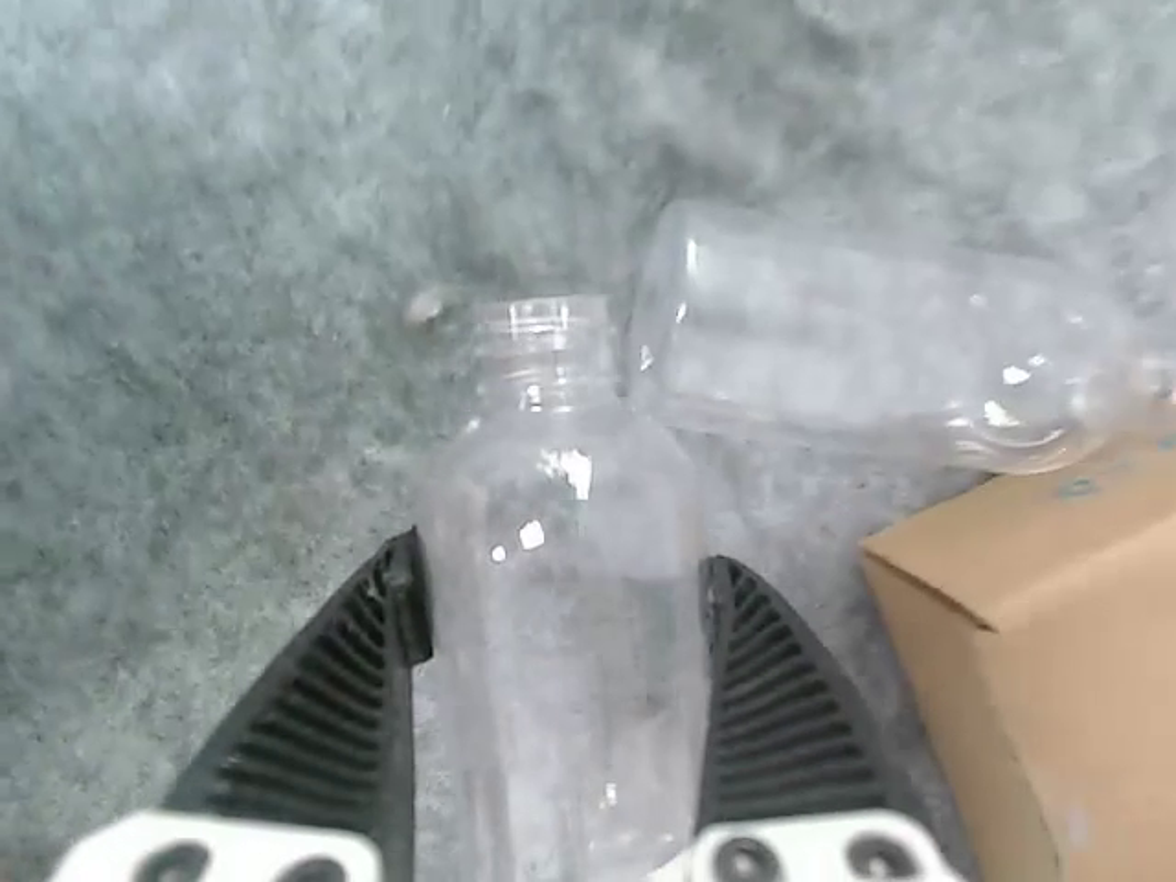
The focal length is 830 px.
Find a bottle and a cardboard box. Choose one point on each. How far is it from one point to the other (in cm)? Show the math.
Bottle: pixel (879, 348), depth ≈ 18.2 cm
Cardboard box: pixel (1026, 592), depth ≈ 14.4 cm
Difference across the image ≈ 4.9 cm
Depth difference = 18.2 − 14.4 = 3.8 cm
Straight-line distance = √(difference across the image² + depth difference²) = √(4.9² + 3.8²) = 6.2 cm
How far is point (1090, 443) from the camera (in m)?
0.18
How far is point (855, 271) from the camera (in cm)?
17.9
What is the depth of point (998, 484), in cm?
18.6
